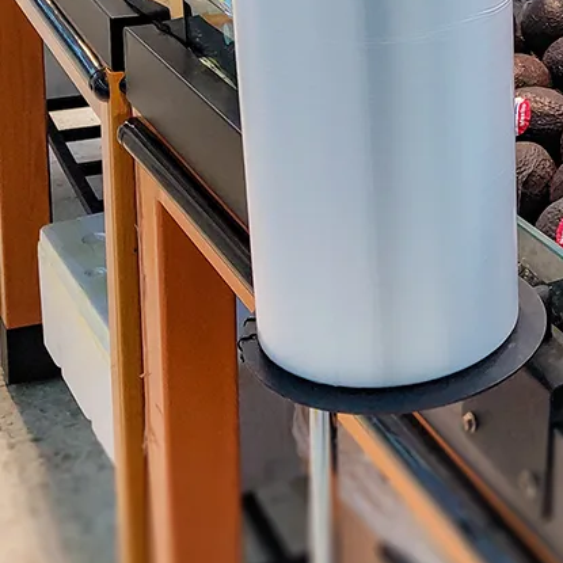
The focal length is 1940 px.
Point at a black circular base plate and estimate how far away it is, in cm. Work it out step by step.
Pixel: (414, 392)
Endpoints: (270, 390), (536, 349)
Span in pixels = sqrt((536 - 270)^2 + (390 - 349)^2) = 269 px
Physical span ≈ 16.0 cm
Depth = focal length * physical span / span in pixels = 1940 * 16.0 / 269 = 115.4 cm
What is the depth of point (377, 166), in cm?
110.7
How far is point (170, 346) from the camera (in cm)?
156.8
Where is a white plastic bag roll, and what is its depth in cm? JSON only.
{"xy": [375, 64], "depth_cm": 109.0}
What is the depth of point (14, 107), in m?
2.268
